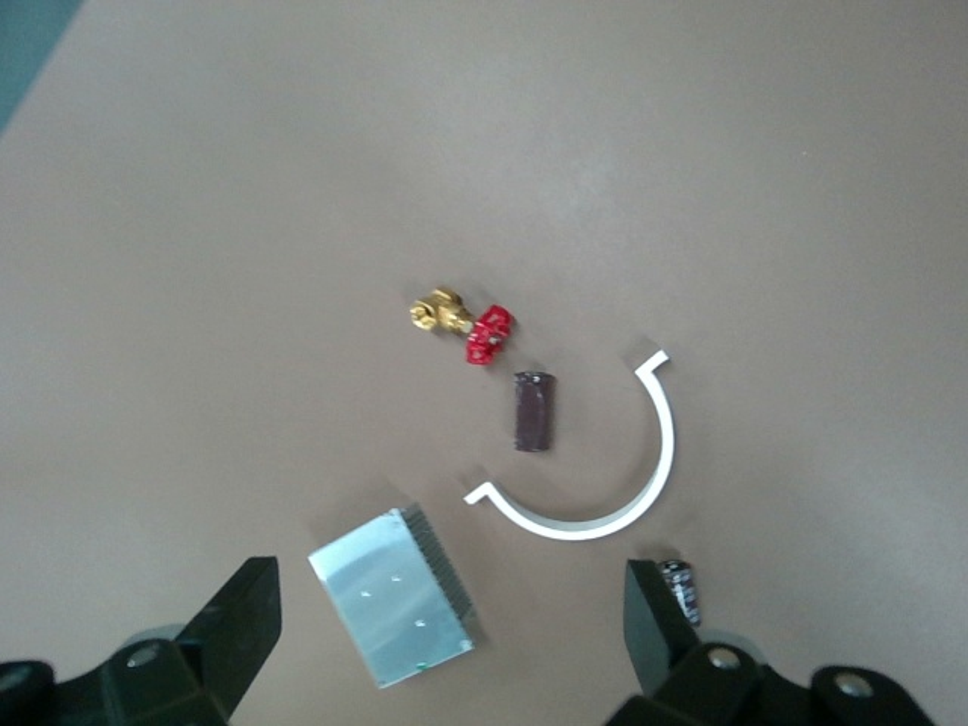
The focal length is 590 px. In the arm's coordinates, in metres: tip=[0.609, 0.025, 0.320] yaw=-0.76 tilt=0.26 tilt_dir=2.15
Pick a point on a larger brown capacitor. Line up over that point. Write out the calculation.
Larger brown capacitor: at (533, 384)
Where the gripper would land: (576, 432)
Gap right in the image: about -0.030 m
Gap up in the image: about 0.040 m
Image right, in the arm's axes = (cos(yaw), sin(yaw)) = (cos(-0.76), sin(-0.76)) = (0.725, -0.689)
Image up, in the arm's axes = (-sin(yaw), cos(yaw)) = (0.689, 0.725)
Move = gap right * image right + gap up * image up = -0.030 * (0.725, -0.689) + 0.040 * (0.689, 0.725) = (0.006, 0.050) m
New position = tip + move = (0.609, 0.025) + (0.006, 0.050) = (0.615, 0.075) m
Distance to move = sqrt(0.006^2 + 0.050^2) = 0.050 m
Lined up to begin with (within 0.02 m)? 0.050 >= 0.02, so no
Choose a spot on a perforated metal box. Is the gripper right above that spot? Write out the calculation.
Perforated metal box: at (387, 575)
Where the gripper would land: (576, 432)
Gap right in the image: about -0.154 m
Gap up in the image: about -0.118 m
Image right, in the arm's axes = (cos(yaw), sin(yaw)) = (cos(-0.76), sin(-0.76)) = (0.725, -0.689)
Image up, in the arm's axes = (-sin(yaw), cos(yaw)) = (0.689, 0.725)
Move = gap right * image right + gap up * image up = -0.154 * (0.725, -0.689) + (-0.118) * (0.689, 0.725) = (-0.193, 0.021) m
New position = tip + move = (0.609, 0.025) + (-0.193, 0.021) = (0.416, 0.046) m
Distance to move = sqrt((-0.193)^2 + 0.021^2) = 0.194 m
Lined up (within 0.02 m)? 0.194 >= 0.02, so no
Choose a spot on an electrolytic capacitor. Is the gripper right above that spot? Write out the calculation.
Electrolytic capacitor: at (684, 581)
Where the gripper would land: (576, 432)
Gap right in the image: about 0.082 m
Gap up in the image: about -0.108 m
Image right, in the arm's axes = (cos(yaw), sin(yaw)) = (cos(-0.76), sin(-0.76)) = (0.725, -0.689)
Image up, in the arm's axes = (-sin(yaw), cos(yaw)) = (0.689, 0.725)
Move = gap right * image right + gap up * image up = 0.082 * (0.725, -0.689) + (-0.108) * (0.689, 0.725) = (-0.015, -0.135) m
New position = tip + move = (0.609, 0.025) + (-0.015, -0.135) = (0.594, -0.110) m
Distance to move = sqrt((-0.015)^2 + (-0.135)^2) = 0.136 m
Lined up (within 0.02 m)? 0.136 >= 0.02, so no
